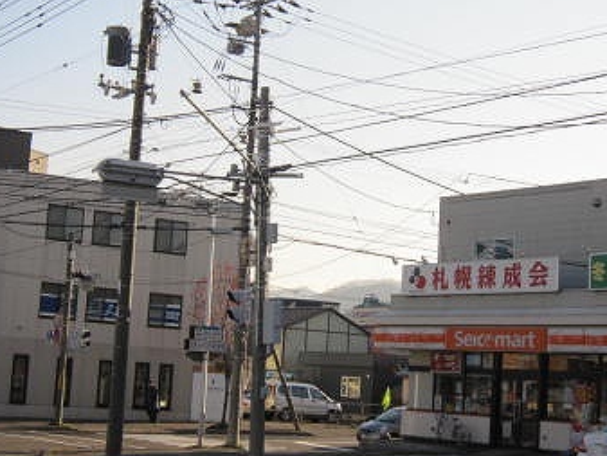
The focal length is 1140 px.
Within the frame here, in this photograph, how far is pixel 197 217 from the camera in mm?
53175

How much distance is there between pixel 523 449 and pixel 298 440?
8408 mm

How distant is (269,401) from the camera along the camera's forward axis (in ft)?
170

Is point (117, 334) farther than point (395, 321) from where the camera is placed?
No

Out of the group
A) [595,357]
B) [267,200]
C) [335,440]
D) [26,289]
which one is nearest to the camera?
[267,200]

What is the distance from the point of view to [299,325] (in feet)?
224

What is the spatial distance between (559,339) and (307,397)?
23.2 meters

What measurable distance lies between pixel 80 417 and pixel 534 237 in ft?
73.5

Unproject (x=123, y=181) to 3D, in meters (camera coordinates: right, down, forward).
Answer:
(-3.74, -0.98, 23.88)

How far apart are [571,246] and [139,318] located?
22872 millimetres

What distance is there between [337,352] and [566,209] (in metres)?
34.3

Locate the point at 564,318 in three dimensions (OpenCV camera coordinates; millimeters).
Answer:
(7268, 2509, 31551)

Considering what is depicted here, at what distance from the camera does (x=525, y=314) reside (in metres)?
32.7

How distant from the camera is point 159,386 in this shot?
5195 cm

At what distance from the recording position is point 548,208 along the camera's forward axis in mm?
36389

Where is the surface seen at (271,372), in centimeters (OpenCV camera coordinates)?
(-172, 772, 6153)

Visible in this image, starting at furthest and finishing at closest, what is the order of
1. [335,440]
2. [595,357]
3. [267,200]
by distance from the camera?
[335,440]
[595,357]
[267,200]

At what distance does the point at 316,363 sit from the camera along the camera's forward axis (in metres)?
66.0

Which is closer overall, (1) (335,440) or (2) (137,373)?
(1) (335,440)

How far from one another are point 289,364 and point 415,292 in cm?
3229

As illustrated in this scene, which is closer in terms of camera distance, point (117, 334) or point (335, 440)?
point (117, 334)

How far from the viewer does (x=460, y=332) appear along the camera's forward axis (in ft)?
113

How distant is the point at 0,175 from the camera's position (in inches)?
1932
